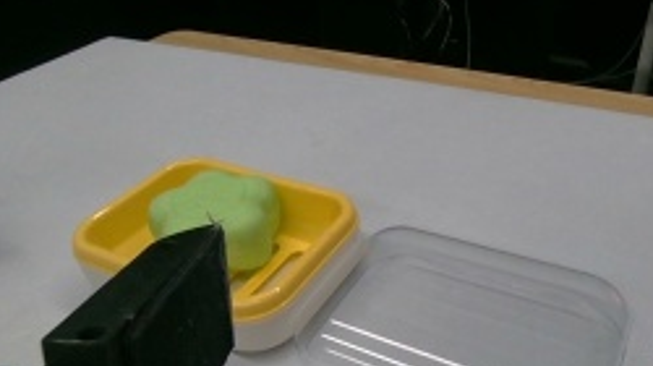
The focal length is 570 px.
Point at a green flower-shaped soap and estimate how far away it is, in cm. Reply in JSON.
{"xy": [225, 199], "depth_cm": 28.1}
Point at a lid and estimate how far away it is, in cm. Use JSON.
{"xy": [461, 346], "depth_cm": 25.4}
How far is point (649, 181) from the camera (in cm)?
34.5
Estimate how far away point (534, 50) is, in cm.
171.0
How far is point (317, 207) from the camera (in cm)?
29.9
